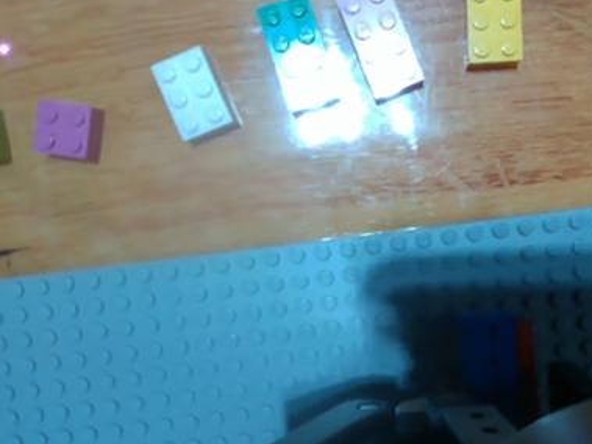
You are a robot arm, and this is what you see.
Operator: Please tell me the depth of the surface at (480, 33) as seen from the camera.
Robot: 20.7 centimeters
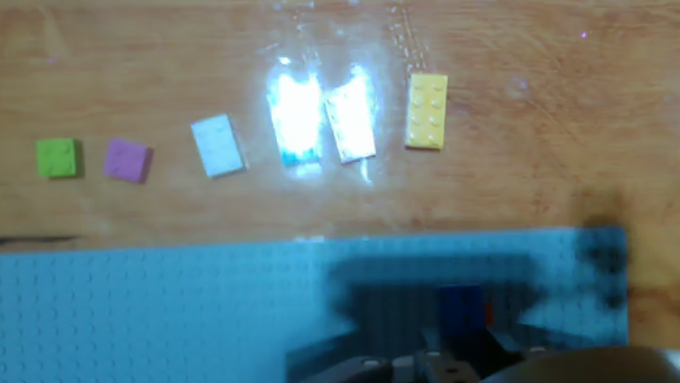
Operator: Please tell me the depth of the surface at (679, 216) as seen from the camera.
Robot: 26.9 centimeters
